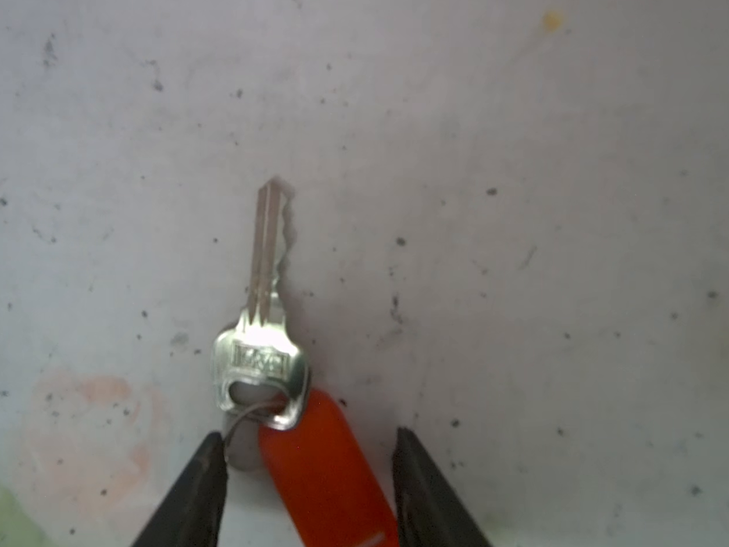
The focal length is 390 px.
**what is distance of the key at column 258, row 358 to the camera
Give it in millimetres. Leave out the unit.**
96

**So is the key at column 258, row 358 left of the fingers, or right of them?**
left

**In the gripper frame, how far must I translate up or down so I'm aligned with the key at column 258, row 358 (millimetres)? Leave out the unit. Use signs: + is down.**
-18

